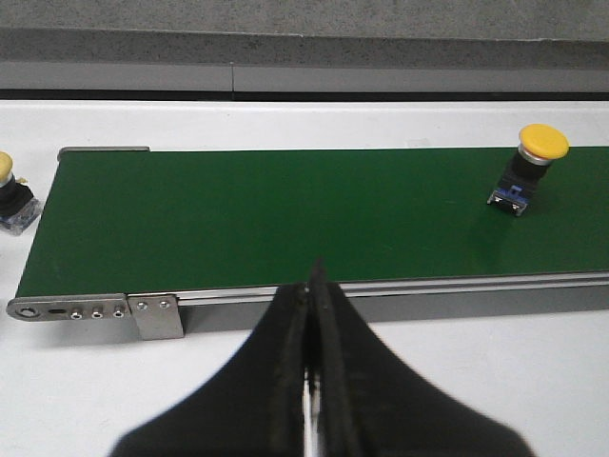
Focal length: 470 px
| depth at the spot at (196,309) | 40.8 cm |
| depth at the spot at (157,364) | 37.4 cm |
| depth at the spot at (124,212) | 38.4 cm |
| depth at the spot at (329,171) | 43.7 cm |
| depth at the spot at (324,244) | 38.1 cm |
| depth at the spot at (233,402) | 6.5 cm |
